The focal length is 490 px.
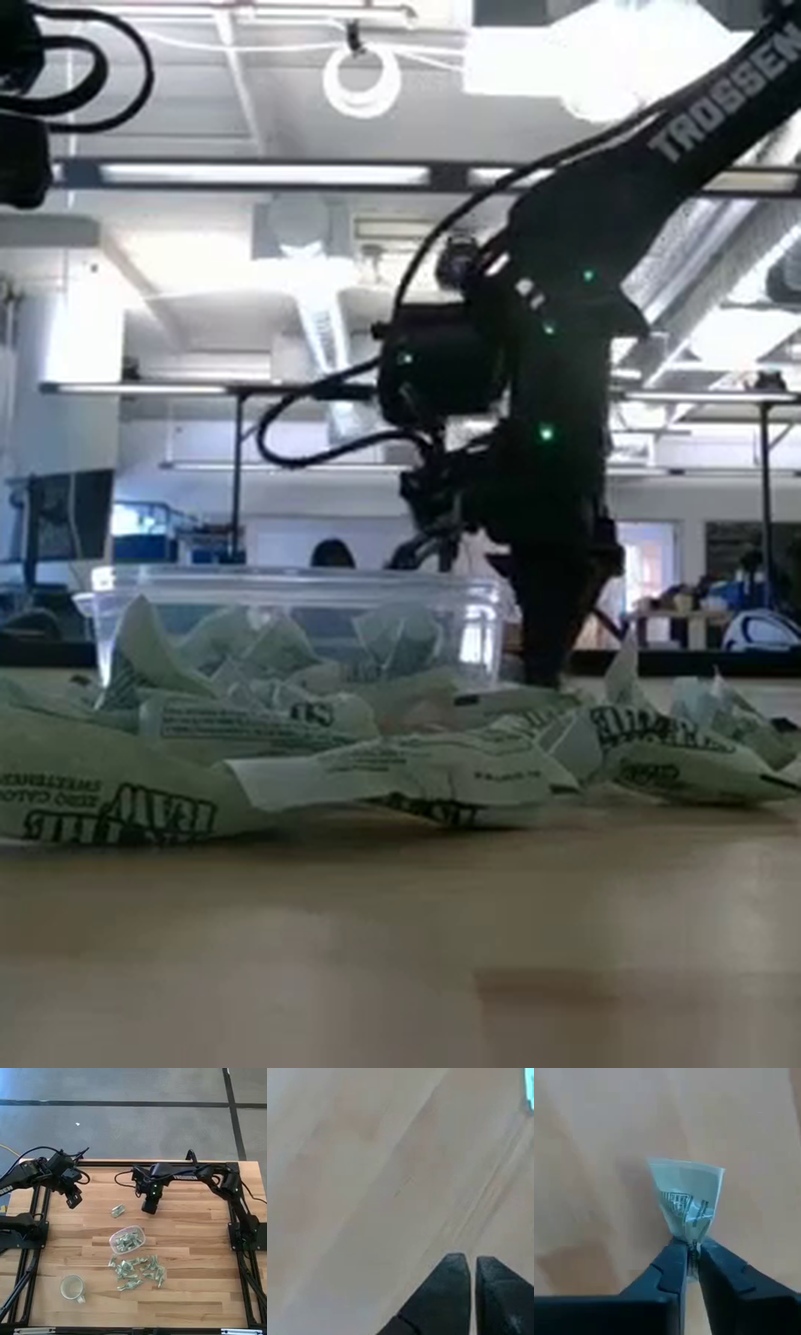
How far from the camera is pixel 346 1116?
285mm

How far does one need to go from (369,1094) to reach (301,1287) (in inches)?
4.58

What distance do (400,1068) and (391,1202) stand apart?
80 mm

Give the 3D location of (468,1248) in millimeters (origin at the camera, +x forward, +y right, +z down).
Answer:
(278, 39, 27)

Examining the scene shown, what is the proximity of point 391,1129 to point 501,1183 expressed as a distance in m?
0.07

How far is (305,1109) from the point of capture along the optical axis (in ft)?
0.93

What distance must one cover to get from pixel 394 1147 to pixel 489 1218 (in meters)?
0.07

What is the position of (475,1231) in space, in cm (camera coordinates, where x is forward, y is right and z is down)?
(27.9, 4.4, 1.7)

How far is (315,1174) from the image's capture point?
280mm

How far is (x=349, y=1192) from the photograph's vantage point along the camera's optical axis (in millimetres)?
279

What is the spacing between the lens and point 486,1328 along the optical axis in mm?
90

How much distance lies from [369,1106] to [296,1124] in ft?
0.14

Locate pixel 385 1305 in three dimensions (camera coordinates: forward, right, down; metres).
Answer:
(0.272, -0.008, 0.058)

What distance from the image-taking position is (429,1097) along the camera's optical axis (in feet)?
0.94

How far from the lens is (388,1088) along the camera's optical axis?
11.32 inches

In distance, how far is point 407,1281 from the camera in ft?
0.90

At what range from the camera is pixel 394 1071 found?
0.948ft
